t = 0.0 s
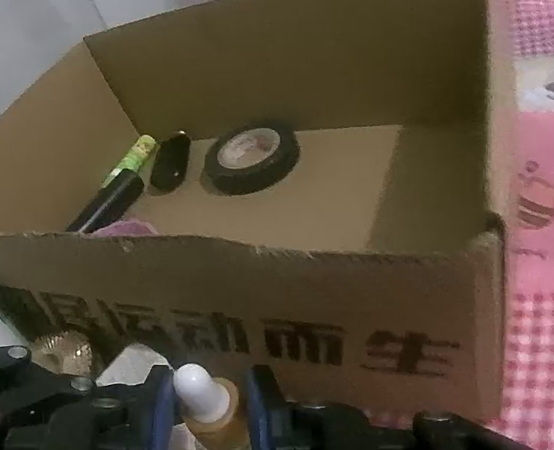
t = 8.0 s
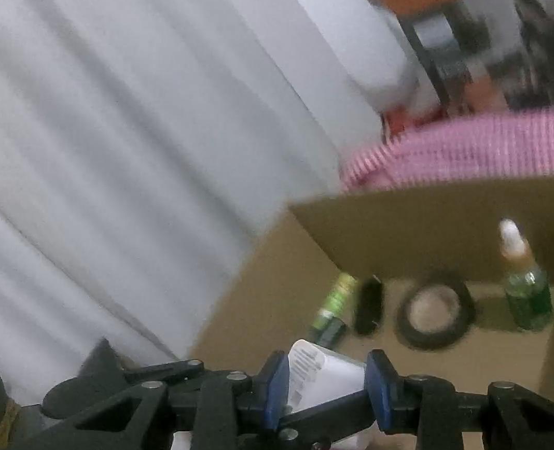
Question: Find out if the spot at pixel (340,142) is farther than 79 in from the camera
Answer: nope

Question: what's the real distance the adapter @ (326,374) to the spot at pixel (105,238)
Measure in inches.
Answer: 41.8 in

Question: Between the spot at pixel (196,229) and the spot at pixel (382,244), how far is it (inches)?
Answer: 39.1 in

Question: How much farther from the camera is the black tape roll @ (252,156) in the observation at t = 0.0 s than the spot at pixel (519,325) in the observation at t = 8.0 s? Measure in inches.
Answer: 6.6 in

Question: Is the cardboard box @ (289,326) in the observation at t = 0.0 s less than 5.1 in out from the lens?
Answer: nope

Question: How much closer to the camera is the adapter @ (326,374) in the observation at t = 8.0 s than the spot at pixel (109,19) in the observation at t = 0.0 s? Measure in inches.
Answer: 53.1 in

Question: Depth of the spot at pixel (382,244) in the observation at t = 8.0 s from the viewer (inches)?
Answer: 12.4 in

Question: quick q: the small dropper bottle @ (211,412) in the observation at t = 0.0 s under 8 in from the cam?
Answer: yep

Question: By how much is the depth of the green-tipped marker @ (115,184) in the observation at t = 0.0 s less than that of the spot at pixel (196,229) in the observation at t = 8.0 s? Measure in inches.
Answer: 33.5 in

